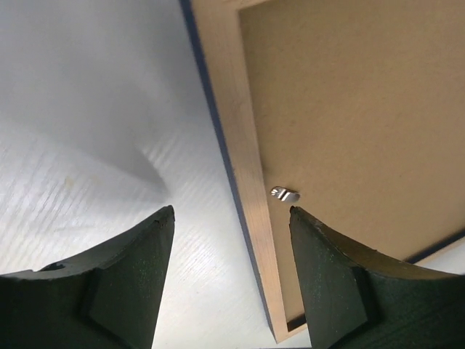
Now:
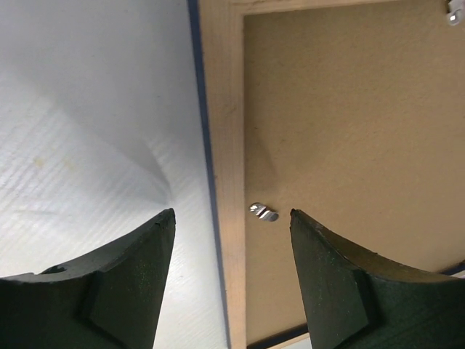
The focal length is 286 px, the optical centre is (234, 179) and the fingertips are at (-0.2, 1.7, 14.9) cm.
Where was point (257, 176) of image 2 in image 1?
[273, 161]
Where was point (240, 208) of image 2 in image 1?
[262, 194]
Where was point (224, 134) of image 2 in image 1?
[235, 127]
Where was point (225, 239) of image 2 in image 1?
[252, 225]
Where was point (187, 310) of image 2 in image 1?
[225, 297]
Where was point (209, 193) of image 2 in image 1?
[229, 184]
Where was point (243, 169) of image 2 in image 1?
[258, 156]
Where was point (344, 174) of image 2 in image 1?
[358, 144]
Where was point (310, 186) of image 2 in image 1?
[326, 162]
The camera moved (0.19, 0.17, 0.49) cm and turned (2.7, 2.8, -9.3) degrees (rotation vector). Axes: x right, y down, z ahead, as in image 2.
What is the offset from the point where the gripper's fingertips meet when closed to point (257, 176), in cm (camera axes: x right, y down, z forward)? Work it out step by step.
Same point in image 1: (273, 161)
Lens distortion: small
Without the rotation = (273, 161) rotated by (-2.7, -2.8, 9.3) degrees = (260, 180)
Parallax in y = 180 − 176 = 4 px, too small to triangulate
Depth ≈ 15.5 cm
Right of the camera = (x − centre x) × depth ÷ focal length = (257 − 234) × 15.5 ÷ 286 = 1.2 cm
Down from the camera = (y − centre y) × depth ÷ focal length = (176 − 179) × 15.5 ÷ 286 = -0.2 cm
Offset = (right, down, depth) − fingertips = (1.2, -0.2, 15.5) − (-0.2, 1.7, 14.9) = (1.4, -1.9, 0.6) cm
Between the fingers? no
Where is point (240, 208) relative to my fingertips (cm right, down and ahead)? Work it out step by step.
Same point in image 1: (262, 194)
Lens distortion: small
Without the rotation = (262, 194) rotated by (-2.7, -2.8, 9.3) degrees = (244, 211)
Parallax in x = 244 − 240 = 4 px, too small to triangulate
Depth ≈ 16.5 cm
Right of the camera = (x − centre x) × depth ÷ focal length = (240 − 234) × 16.5 ÷ 286 = 0.3 cm
Down from the camera = (y − centre y) × depth ÷ focal length = (208 − 179) × 16.5 ÷ 286 = 1.7 cm
Offset = (right, down, depth) − fingertips = (0.3, 1.7, 16.5) − (-0.2, 1.7, 14.9) = (0.5, 0.0, 1.6) cm
Between the fingers? maybe
